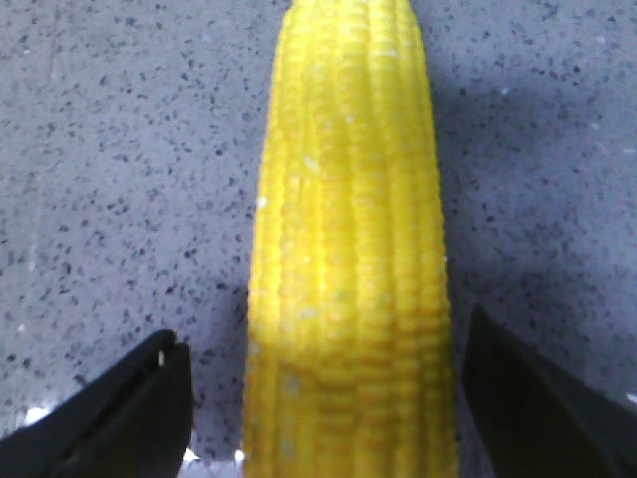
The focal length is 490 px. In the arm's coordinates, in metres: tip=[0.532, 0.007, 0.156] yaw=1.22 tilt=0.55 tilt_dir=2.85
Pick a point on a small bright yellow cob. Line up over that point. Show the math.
Small bright yellow cob: pixel (350, 372)
Going straight down, the gripper lands at: (327, 361)
Error right in the image: about 0.005 m
Error up in the image: about -0.001 m
Image right, in the arm's axes = (cos(yaw), sin(yaw)) = (cos(1.22), sin(1.22)) = (0.344, 0.939)
Image up, in the arm's axes = (-sin(yaw), cos(yaw)) = (-0.939, 0.344)
Move = error right * image right + error up * image up = 0.005 * (0.344, 0.939) + (-0.001) * (-0.939, 0.344) = (0.003, 0.004) m
Goal = tip + move = (0.532, 0.007) + (0.003, 0.004) = (0.535, 0.011) m
Distance to move = sqrt(0.003^2 + 0.004^2) = 0.005 m
Lined up before moving (within 0.02 m)? 0.005 < 0.02, so yes
